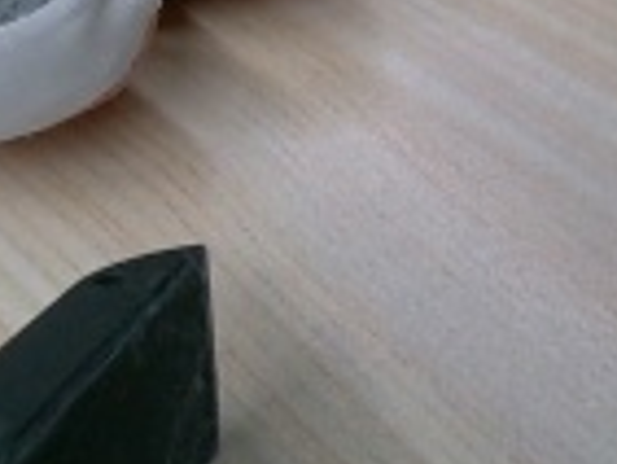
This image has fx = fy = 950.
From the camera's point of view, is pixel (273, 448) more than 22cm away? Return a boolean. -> false
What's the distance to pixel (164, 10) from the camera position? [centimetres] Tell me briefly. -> Along the camera's viewing axis, pixel (164, 10) is 14.0cm out.
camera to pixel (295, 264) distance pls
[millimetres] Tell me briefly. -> Seen from the camera, pixel (295, 264) lies at a depth of 116mm.
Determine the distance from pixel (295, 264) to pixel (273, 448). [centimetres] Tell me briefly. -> The actual distance between pixel (295, 264) and pixel (273, 448) is close to 2.2cm.
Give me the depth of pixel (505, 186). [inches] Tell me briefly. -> Pixel (505, 186) sits 4.6in from the camera.
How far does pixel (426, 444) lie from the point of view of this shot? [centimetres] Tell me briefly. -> In this image, the depth of pixel (426, 444) is roughly 10.3cm.
